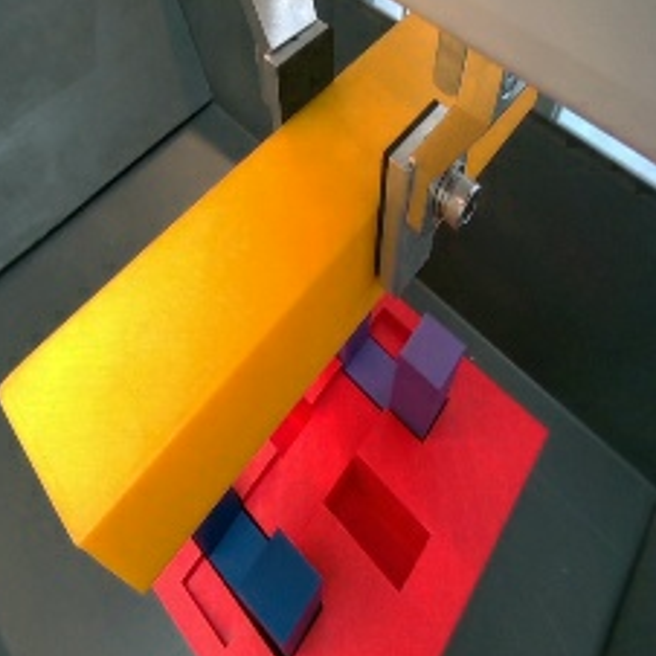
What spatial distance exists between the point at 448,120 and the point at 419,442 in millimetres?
232

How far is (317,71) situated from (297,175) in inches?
1.10

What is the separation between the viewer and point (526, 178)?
0.302 metres

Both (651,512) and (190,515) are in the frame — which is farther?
(651,512)

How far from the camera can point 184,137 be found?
516mm

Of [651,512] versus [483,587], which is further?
[651,512]

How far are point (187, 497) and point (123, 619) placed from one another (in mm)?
268

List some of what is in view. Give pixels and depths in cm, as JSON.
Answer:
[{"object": "block", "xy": [224, 317], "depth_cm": 10.3}, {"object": "red board", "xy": [442, 492], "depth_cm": 30.0}]

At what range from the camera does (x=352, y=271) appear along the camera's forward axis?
0.123m

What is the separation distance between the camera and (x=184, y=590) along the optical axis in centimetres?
27.2

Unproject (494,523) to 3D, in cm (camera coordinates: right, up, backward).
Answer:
(10.7, -9.4, -29.1)

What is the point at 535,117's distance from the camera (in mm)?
278

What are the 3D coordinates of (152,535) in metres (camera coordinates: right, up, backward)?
(-0.038, -0.034, -0.099)

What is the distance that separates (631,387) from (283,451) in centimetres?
25.7

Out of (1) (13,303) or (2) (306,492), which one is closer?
(2) (306,492)

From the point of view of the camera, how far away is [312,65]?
13.0cm

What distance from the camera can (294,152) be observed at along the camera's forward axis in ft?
0.416

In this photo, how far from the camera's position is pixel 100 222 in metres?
0.462
